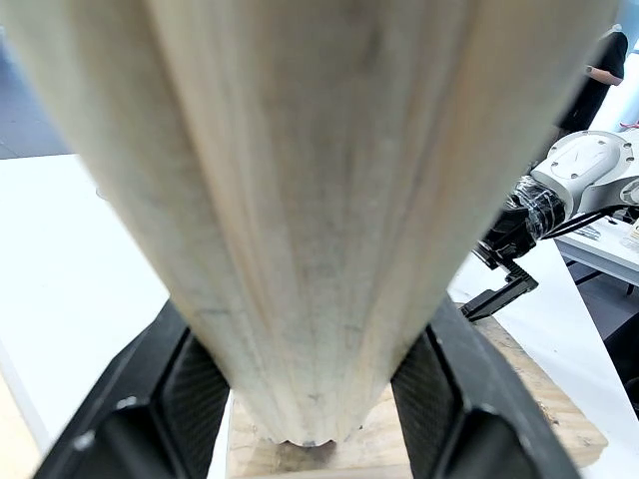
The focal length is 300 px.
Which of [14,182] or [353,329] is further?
[14,182]

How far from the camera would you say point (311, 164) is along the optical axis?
0.034 metres

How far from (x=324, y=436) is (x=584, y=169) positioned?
1.042ft

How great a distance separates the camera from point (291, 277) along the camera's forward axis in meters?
0.045

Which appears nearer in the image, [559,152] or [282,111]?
[282,111]

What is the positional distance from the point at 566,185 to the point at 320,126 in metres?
0.325

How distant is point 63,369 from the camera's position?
0.594 feet

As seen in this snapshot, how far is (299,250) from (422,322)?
32mm

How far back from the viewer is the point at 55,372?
17.8cm

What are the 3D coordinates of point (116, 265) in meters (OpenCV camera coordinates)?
(-0.177, 0.009, 0.264)

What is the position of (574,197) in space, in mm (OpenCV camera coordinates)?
(225, -51, 267)

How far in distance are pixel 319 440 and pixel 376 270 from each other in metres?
0.081

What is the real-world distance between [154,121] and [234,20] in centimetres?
1.3

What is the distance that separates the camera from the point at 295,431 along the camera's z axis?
0.094 m

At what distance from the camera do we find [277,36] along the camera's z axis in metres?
0.026

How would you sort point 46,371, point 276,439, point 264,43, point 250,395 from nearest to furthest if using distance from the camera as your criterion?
point 264,43, point 250,395, point 276,439, point 46,371

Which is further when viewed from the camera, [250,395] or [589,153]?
[589,153]

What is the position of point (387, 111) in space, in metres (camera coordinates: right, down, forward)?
(0.007, -0.015, 0.031)

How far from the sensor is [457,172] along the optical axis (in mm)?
37

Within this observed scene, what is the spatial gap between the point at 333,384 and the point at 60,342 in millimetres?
213

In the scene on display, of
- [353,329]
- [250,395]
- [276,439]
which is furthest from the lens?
[276,439]

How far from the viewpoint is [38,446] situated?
142 millimetres

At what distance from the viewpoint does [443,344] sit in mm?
58
